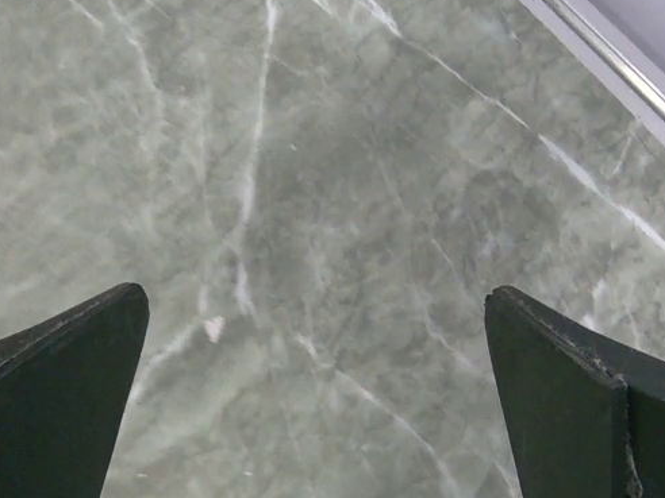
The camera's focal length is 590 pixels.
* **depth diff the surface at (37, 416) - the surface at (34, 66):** -6.8 inches
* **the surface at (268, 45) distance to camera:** 10.5 inches
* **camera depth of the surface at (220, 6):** 10.8 inches
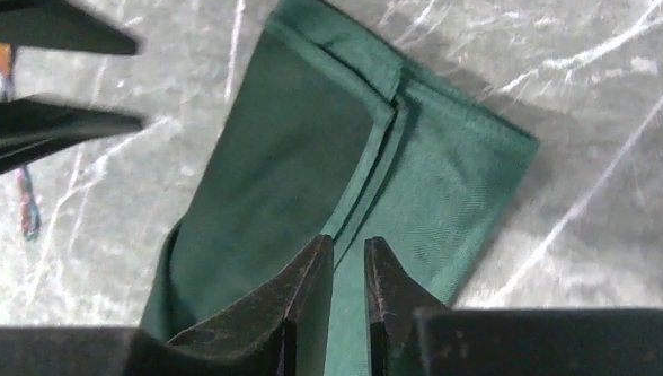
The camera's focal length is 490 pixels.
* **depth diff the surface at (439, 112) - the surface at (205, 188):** -2.8 inches
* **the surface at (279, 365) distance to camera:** 2.7 inches
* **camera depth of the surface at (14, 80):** 16.5 inches
